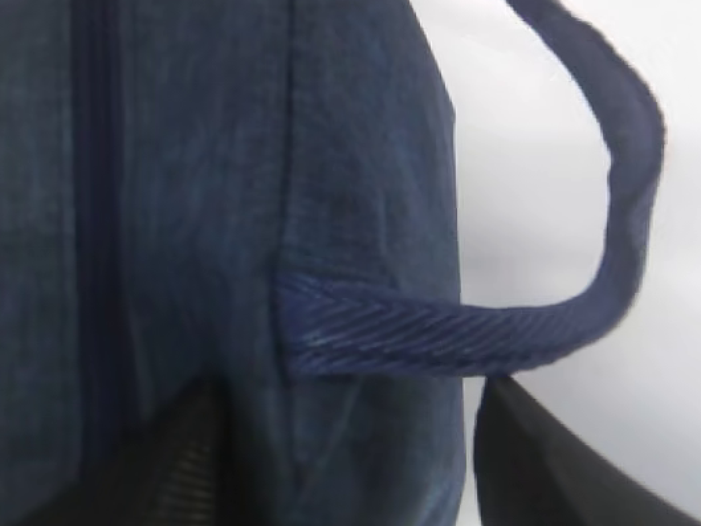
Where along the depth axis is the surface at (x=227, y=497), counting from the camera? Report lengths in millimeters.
115 millimeters
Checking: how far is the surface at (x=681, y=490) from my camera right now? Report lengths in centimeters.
23.6 centimeters
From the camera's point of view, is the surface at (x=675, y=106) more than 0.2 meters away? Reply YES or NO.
YES
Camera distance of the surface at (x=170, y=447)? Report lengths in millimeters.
91 millimeters
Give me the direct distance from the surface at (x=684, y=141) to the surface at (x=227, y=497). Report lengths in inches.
10.2 inches
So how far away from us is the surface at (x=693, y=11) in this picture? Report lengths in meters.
0.314 meters
